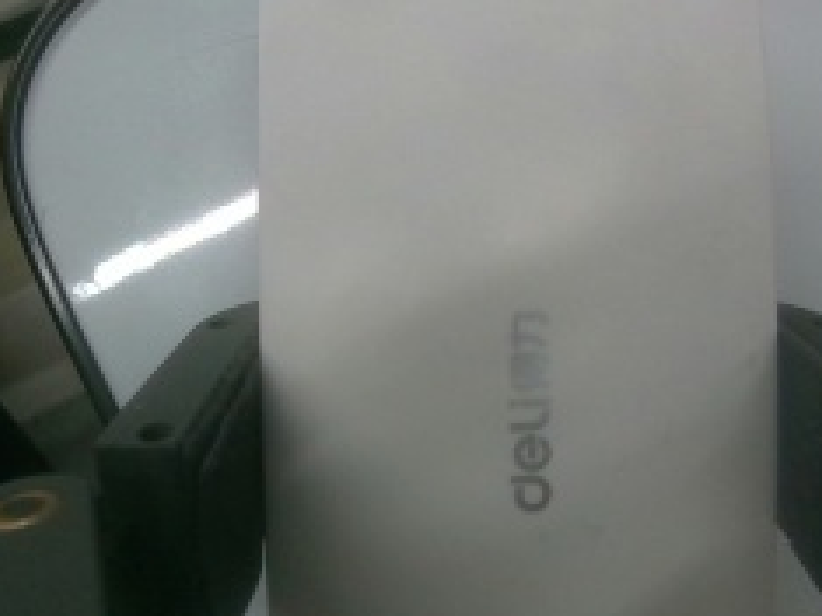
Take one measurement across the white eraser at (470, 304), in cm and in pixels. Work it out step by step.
True size ~ 6.1 cm
Edge pixels: (264, 304), (774, 304)
Apparent size = 774 - 264 = 510 px
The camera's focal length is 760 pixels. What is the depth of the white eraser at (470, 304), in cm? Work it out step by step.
Distance = focal length * true size / apparent size = 760 * 6.1 / 510 = 9.1 cm
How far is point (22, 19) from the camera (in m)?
0.823
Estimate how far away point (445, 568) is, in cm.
8.7
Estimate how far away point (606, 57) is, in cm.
9.1
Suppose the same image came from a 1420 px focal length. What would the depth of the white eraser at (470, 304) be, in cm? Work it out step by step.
Distance = focal length * true size / apparent size = 1420 * 6.1 / 510 = 17.0 cm
